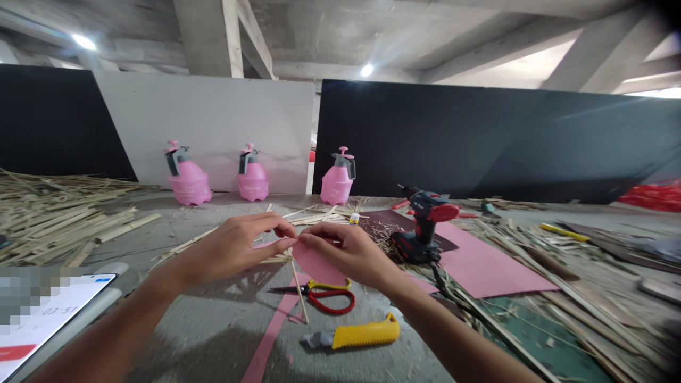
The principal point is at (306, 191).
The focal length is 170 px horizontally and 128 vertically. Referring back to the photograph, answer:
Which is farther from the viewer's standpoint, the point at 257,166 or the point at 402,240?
the point at 257,166

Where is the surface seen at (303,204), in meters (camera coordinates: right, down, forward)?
(-0.013, 0.077, 0.731)

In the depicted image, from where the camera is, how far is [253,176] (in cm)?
67.5

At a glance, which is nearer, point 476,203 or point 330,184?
point 330,184

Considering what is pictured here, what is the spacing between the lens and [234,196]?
798 mm

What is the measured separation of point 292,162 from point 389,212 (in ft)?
1.637

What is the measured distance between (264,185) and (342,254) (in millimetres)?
575

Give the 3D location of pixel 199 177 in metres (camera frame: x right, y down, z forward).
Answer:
(-0.408, -0.071, 0.636)

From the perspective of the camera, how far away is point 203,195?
2.217 ft

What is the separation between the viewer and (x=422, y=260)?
0.404 meters

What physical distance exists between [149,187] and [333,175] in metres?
0.924

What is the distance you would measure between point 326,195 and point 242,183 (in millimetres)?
358

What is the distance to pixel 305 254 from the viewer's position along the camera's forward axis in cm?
21.5

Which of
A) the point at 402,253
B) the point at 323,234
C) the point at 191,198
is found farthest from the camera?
the point at 191,198

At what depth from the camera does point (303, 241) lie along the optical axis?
21.9 cm

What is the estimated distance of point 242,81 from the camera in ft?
2.026

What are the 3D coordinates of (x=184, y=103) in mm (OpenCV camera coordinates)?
(-463, -446, 634)

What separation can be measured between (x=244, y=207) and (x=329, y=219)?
34.6cm

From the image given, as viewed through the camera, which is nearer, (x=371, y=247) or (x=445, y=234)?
(x=371, y=247)

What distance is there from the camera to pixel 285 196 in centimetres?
82.2

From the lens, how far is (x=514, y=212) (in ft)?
2.414

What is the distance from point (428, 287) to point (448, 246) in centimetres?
20.1

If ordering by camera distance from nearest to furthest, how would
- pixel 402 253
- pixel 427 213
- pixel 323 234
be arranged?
1. pixel 323 234
2. pixel 427 213
3. pixel 402 253
